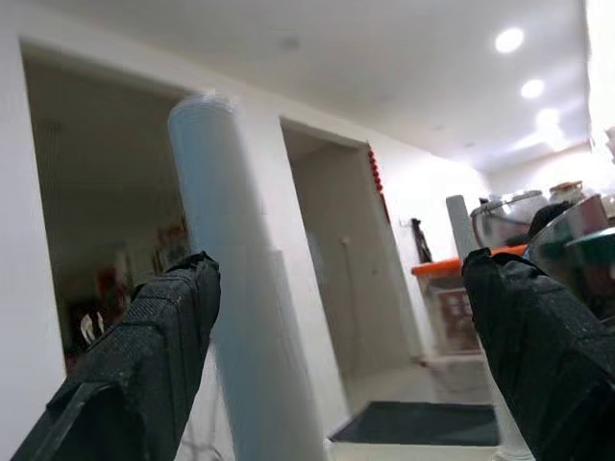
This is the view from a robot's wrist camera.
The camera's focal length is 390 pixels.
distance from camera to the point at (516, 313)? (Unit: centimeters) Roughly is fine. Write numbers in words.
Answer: eight centimetres
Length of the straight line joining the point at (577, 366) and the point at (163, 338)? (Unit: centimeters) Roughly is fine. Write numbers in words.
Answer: seven centimetres
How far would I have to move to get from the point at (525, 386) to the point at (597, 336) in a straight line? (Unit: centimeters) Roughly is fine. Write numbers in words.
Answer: two centimetres
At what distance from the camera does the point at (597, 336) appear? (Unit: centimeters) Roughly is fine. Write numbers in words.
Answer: six centimetres
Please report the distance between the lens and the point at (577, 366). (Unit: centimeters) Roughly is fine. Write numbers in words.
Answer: six centimetres
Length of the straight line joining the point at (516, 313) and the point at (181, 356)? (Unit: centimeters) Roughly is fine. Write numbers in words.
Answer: seven centimetres
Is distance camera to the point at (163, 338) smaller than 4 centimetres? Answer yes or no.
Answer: no
